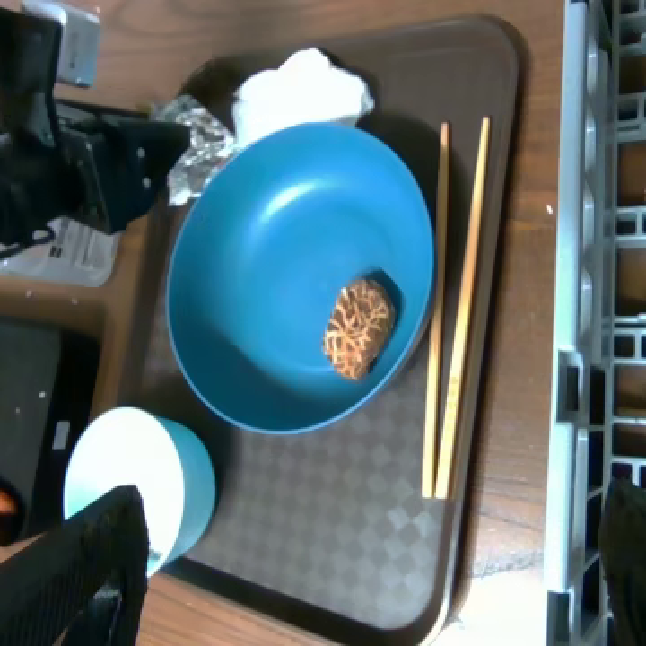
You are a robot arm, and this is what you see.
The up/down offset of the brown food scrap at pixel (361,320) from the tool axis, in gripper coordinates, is 82 mm down.
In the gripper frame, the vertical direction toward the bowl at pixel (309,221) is down.
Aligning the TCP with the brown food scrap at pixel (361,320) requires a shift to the left.
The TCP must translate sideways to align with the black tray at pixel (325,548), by 36 mm left.
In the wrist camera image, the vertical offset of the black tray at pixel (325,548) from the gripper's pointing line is 223 mm down.
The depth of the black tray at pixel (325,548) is 381 mm.
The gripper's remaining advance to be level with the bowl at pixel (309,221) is 345 mm.
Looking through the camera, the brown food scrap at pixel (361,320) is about 368 mm away.
